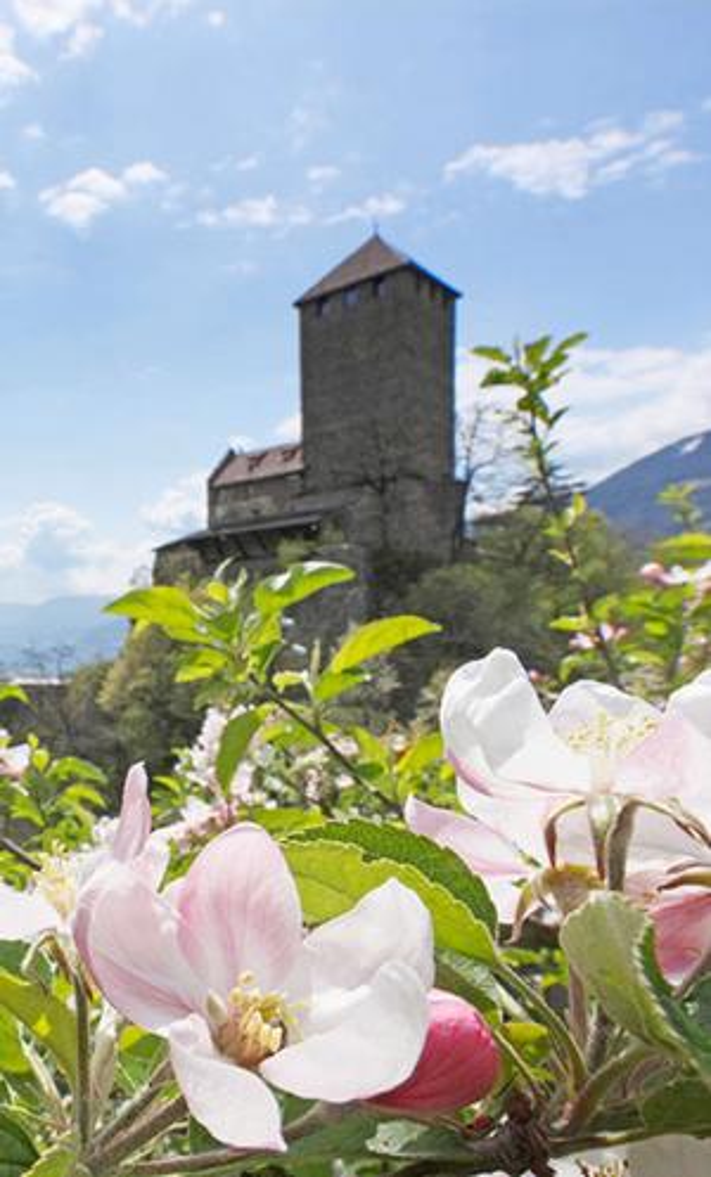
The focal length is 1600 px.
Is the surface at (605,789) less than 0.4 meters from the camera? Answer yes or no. yes
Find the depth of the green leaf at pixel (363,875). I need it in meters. 0.221 meters, roughly.
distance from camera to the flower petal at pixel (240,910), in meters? The depth is 0.215 meters.
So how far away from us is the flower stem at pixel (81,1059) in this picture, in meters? 0.233 meters.
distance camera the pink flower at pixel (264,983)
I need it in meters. Depth: 0.216 meters.
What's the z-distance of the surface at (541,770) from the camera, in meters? The surface at (541,770) sits about 0.241 meters away.
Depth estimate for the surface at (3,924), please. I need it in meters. I'd estimate 0.255 meters.
